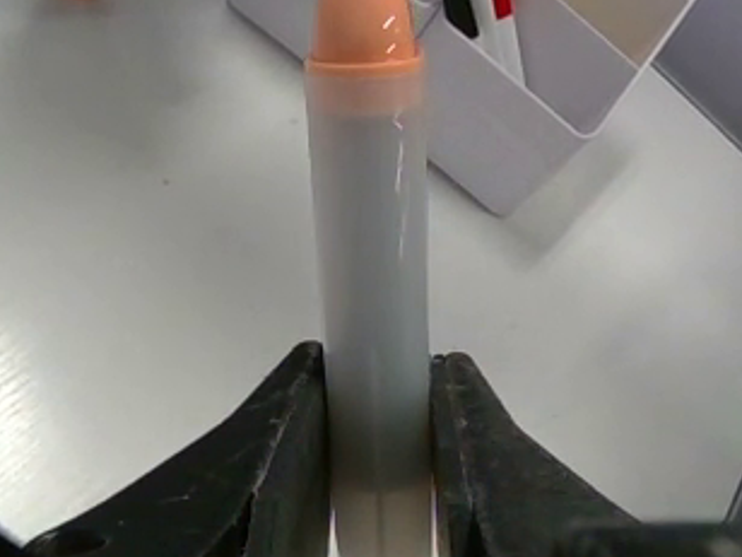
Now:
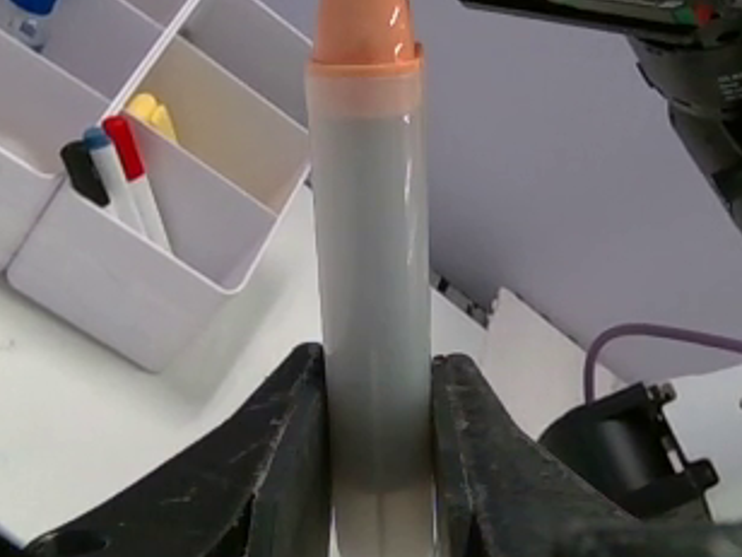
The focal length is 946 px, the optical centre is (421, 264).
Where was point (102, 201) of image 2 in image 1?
[472, 33]
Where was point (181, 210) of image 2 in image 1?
[541, 54]
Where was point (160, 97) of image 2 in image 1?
out of view
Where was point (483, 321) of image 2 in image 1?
out of view
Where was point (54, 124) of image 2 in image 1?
out of view
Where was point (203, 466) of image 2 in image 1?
on the gripper
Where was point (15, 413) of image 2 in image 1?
hidden
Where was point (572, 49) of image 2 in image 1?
out of view
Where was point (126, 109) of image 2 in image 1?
out of view
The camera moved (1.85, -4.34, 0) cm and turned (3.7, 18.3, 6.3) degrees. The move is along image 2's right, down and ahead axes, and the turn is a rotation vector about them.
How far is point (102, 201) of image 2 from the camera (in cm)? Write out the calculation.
Match in image 1: (472, 33)
Lens distortion: small
With the camera's turn undone = (472, 33) rotated by (-3.7, -18.3, -6.3) degrees = (142, 102)
Shift in y = 102 − 201 = -99 px
Pixels from centre = 102 − 264 = -162 px
Depth = (focal length × move down − pixels from centre × move ahead) / shift = (946 × (-4.34) − (-162) × 0) / (-99) = (-4105.64 − 0) / (-99) = -4105.64 / (-99) = 41.5 cm
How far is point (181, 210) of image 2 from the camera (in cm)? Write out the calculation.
Match in image 1: (541, 54)
Lens distortion: small
With the camera's turn undone = (541, 54) rotated by (-3.7, -18.3, -6.3) degrees = (216, 120)
Shift in y = 120 − 210 = -90 px
Pixels from centre = 120 − 264 = -144 px
Depth = (focal length × move down − pixels from centre × move ahead) / shift = (946 × (-4.34) − (-144) × 0) / (-90) = (-4105.64 − 0) / (-90) = -4105.64 / (-90) = 45.6 cm
